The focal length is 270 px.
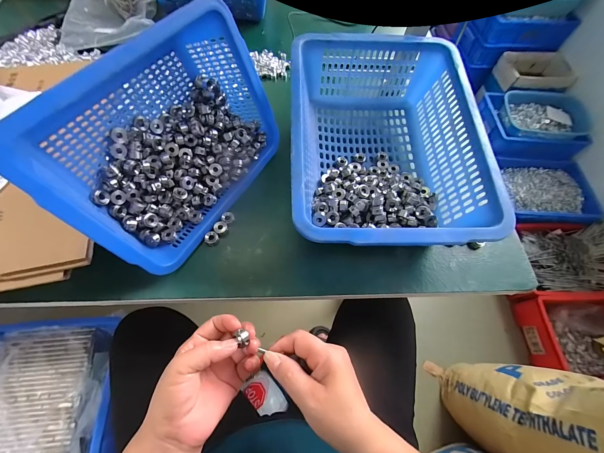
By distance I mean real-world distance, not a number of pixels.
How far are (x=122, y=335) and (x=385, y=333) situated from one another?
1.657ft

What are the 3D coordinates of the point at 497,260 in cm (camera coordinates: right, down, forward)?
(30.8, 5.3, 42.0)

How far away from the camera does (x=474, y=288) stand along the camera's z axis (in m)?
0.388

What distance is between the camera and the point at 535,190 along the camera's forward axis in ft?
4.205

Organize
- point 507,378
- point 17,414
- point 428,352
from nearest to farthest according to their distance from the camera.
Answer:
point 17,414, point 507,378, point 428,352

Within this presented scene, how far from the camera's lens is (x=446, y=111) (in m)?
0.434

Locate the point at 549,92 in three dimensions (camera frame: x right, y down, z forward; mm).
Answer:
(1251, -678, 1349)

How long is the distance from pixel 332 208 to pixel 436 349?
995mm

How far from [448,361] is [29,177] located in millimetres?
1263

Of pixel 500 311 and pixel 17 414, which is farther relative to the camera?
pixel 500 311

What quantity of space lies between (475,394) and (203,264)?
3.154 ft

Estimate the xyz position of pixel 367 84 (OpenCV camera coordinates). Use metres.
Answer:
(0.121, -0.263, 0.496)

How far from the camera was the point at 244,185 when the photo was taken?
0.440 metres

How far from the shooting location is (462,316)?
1.023 meters

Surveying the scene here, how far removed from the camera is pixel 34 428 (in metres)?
0.561

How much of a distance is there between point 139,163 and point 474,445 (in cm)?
119.1

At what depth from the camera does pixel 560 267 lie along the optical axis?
45.76 inches

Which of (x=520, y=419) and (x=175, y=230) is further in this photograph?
(x=520, y=419)

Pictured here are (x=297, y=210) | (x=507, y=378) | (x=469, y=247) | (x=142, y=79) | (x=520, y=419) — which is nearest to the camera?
(x=297, y=210)

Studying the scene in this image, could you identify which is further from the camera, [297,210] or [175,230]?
[175,230]

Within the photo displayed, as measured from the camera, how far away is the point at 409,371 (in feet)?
1.607

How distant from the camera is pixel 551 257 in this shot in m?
1.191

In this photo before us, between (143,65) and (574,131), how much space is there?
5.863 feet
